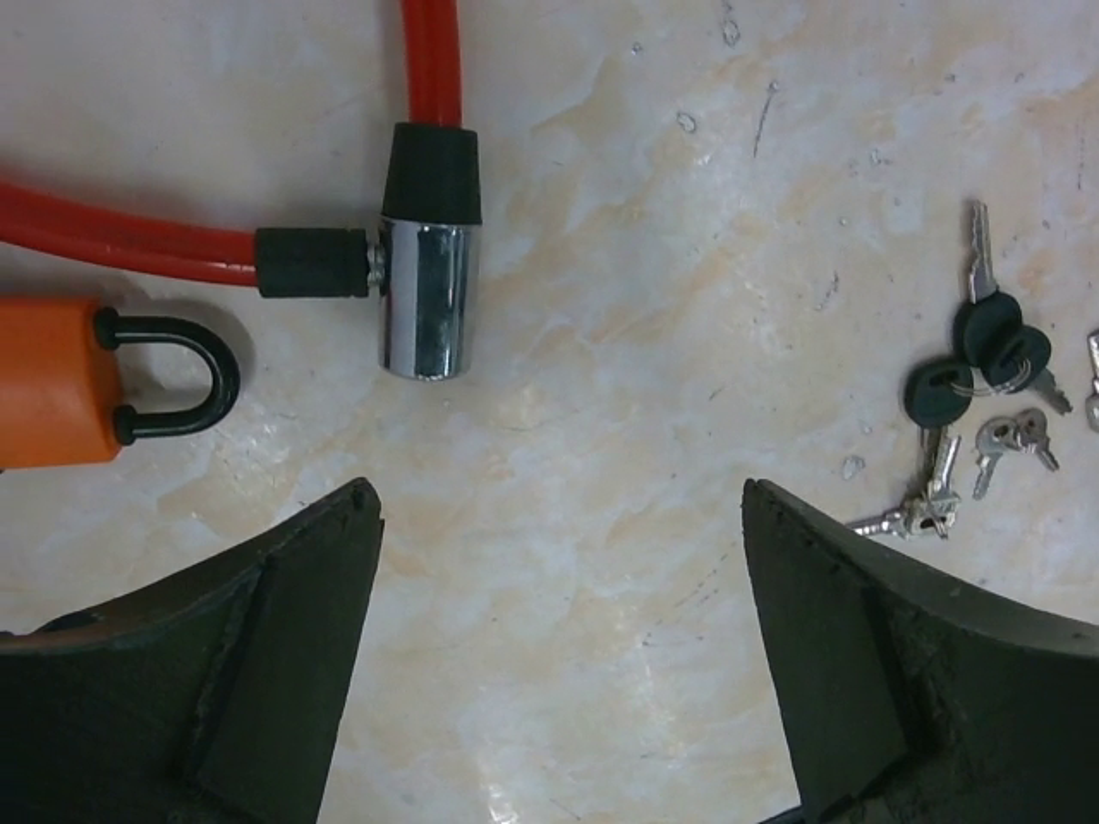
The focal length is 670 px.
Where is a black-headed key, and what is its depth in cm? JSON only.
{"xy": [1024, 344], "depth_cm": 21.2}
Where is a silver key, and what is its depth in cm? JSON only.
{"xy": [998, 433], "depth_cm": 23.7}
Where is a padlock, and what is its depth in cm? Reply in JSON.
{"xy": [66, 416], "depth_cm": 16.1}
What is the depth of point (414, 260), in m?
0.158
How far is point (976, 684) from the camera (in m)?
0.065
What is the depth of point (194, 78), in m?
0.156
